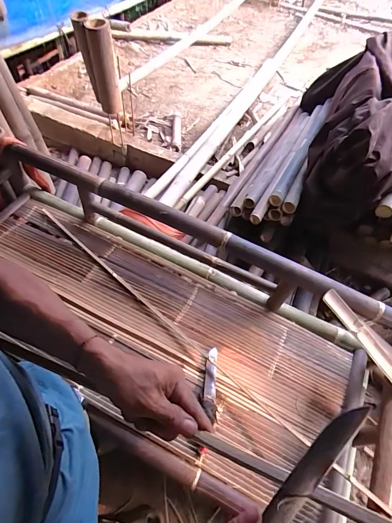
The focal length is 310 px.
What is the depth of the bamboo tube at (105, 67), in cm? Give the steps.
Edges: (95, 18), (113, 115)
Physical size ≈ 45.4 cm
Size in the image = √((113 − 95)² + (115 − 18)²) = 99 px
Distance from the camera = focal length × physical size ÷ size in the image = 310 × 45.4 ÷ 99 = 142.2 cm
